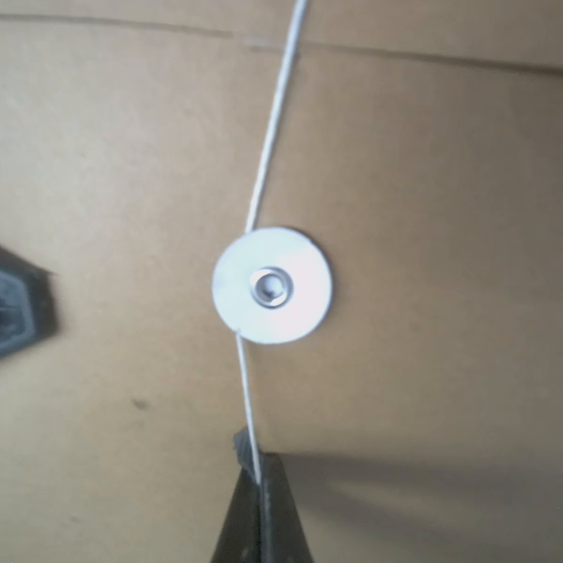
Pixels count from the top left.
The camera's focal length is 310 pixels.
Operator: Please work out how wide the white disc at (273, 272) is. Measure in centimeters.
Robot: 2.9cm
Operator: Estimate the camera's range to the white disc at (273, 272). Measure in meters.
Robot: 0.077m
